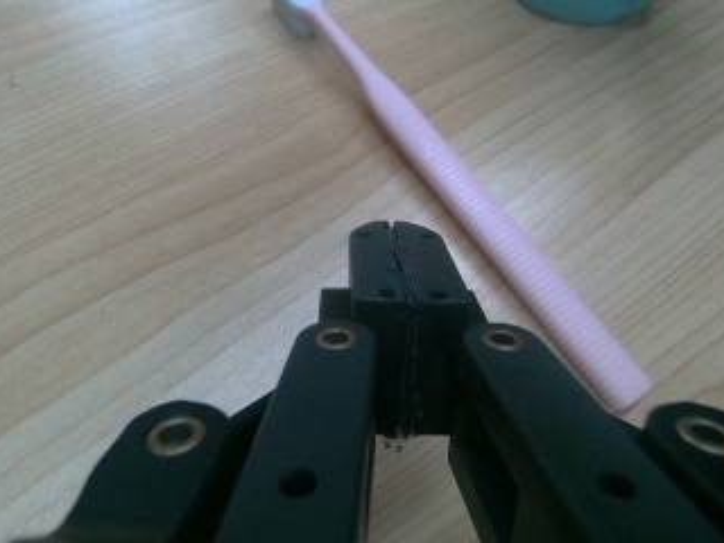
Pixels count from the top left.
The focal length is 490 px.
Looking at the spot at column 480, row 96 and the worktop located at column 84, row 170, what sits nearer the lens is the worktop located at column 84, row 170.
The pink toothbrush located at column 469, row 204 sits 146 mm from the camera.
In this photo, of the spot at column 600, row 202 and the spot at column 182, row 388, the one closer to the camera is the spot at column 182, row 388.
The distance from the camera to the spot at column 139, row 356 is 126 mm.
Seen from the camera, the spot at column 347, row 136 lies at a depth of 163 mm.
